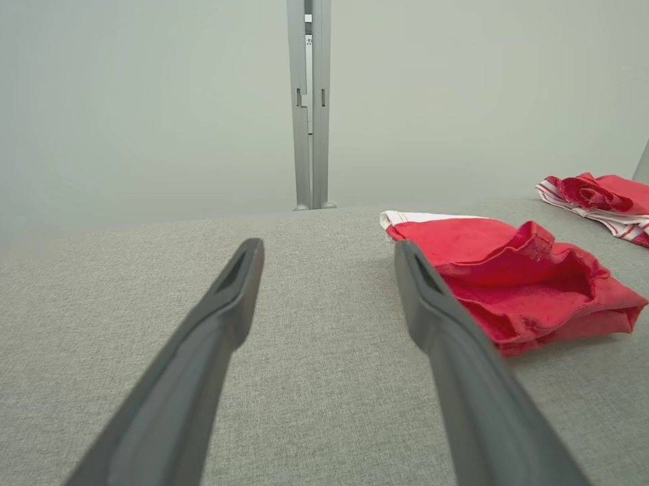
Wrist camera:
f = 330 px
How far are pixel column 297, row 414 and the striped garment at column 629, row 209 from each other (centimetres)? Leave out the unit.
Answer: 46.6
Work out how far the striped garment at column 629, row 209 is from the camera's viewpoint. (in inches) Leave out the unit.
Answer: 15.8
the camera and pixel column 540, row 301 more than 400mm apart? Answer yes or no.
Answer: No.
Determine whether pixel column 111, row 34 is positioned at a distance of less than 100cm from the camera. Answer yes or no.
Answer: Yes.
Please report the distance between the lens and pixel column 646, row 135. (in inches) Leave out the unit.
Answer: 35.8
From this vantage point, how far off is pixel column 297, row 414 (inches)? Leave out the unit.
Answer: 8.4
